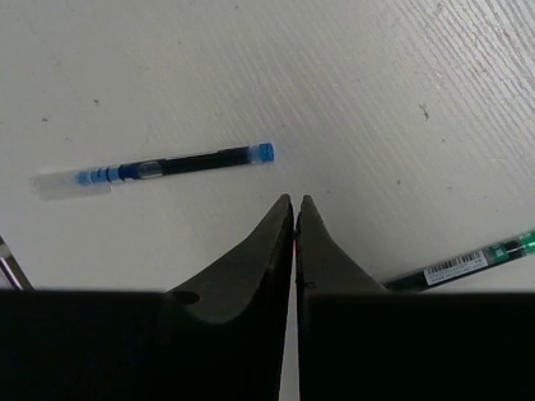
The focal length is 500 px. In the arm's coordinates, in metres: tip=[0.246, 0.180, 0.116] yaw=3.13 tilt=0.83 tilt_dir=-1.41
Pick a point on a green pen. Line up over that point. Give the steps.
Green pen: pixel (475, 261)
Spot straight below the gripper: (342, 170)
Offset right in the image ~ 0.065 m
Offset up in the image ~ -0.041 m
Image right, in the arm's axes = (cos(yaw), sin(yaw)) = (cos(3.13), sin(3.13)) = (-1.000, 0.012)
Image up, in the arm's axes = (-sin(yaw), cos(yaw)) = (-0.012, -1.000)
Move = offset right * image right + offset up * image up = 0.065 * (-1.000, 0.012) + (-0.041) * (-0.012, -1.000) = (-0.065, 0.042) m
Target = tip + move = (0.246, 0.180) + (-0.065, 0.042) = (0.181, 0.222) m
Length of the move = sqrt((-0.065)**2 + 0.042**2) = 0.077 m
Lined up before moving (within 0.02 m)? 0.077 >= 0.02, so no
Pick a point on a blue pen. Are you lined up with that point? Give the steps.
Blue pen: pixel (150, 169)
Spot straight below the gripper: (342, 170)
Offset right in the image ~ -0.103 m
Offset up in the image ~ -0.002 m
Image right, in the arm's axes = (cos(yaw), sin(yaw)) = (cos(3.13), sin(3.13)) = (-1.000, 0.012)
Image up, in the arm's axes = (-sin(yaw), cos(yaw)) = (-0.012, -1.000)
Move = offset right * image right + offset up * image up = -0.103 * (-1.000, 0.012) + (-0.002) * (-0.012, -1.000) = (0.103, 0.001) m
Target = tip + move = (0.246, 0.180) + (0.103, 0.001) = (0.349, 0.181) m
Length of the move = sqrt(0.103**2 + 0.001**2) = 0.103 m
Lined up (within 0.02 m)? 0.103 >= 0.02, so no
